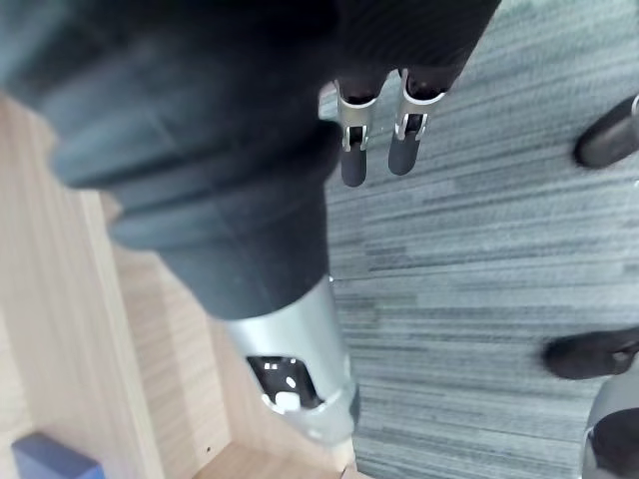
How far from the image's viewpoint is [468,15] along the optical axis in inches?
2.54

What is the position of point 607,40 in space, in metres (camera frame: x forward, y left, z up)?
(0.425, -0.435, 0.308)

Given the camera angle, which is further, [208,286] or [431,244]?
[431,244]

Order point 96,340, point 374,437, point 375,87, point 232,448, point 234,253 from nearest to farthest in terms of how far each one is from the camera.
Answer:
point 234,253 < point 375,87 < point 96,340 < point 374,437 < point 232,448

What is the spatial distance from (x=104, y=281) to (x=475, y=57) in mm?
643

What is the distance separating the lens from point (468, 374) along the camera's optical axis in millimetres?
596

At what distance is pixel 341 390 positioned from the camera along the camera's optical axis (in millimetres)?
121

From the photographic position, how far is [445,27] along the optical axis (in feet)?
0.207

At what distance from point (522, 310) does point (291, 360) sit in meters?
0.585

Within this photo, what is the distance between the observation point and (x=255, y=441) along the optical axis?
0.809 m

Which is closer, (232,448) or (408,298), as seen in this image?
(408,298)

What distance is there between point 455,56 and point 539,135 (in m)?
0.543

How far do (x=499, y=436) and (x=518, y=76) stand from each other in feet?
2.143

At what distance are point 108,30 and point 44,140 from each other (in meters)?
0.411

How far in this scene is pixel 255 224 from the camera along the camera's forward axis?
0.189 feet

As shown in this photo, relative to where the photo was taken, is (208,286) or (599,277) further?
(599,277)

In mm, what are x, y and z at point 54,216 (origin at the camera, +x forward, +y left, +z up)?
(348, 295, 40)

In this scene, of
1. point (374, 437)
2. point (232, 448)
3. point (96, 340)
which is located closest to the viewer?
point (96, 340)

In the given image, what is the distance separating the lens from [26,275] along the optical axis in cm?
41.3

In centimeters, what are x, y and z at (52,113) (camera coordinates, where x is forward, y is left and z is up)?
(4.7, 4.1, 2.2)

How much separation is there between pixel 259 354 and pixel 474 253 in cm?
56.6

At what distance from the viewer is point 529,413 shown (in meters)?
0.554

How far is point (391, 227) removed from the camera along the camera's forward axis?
2.043 ft
